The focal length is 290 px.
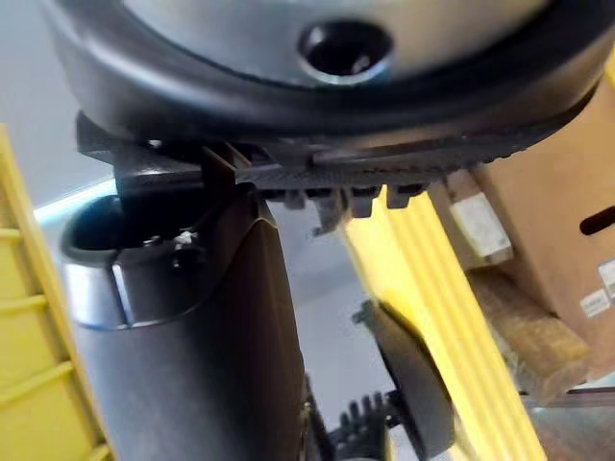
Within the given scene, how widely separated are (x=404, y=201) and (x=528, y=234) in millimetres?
452

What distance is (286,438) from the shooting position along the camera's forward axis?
65 millimetres

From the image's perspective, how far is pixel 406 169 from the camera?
69 mm

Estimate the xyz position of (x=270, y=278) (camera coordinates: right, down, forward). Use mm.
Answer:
(-10, 10, 66)

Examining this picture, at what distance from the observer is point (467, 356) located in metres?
0.26

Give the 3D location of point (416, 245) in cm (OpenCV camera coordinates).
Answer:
(8.7, 0.8, 24.5)

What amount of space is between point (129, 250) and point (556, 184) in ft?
1.87

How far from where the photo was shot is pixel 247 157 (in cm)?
6.4

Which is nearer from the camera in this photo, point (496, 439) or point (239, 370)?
point (239, 370)

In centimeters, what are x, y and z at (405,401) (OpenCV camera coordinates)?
(9.4, 17.2, 30.0)

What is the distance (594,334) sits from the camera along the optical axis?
1.495 feet

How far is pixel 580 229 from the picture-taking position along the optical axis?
44.6cm

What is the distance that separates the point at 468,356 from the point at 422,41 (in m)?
0.28

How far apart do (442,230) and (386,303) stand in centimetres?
15.6

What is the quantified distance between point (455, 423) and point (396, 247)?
18.9 centimetres

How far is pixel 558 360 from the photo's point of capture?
40.2cm

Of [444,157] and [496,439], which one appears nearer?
[444,157]

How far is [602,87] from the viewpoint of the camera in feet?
1.46

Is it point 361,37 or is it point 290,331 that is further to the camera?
point 290,331

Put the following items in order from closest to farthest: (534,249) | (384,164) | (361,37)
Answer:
1. (361,37)
2. (384,164)
3. (534,249)

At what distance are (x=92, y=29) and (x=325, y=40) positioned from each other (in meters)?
0.03

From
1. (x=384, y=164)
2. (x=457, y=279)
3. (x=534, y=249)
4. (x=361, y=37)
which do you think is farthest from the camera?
(x=534, y=249)

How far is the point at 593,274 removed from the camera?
450mm
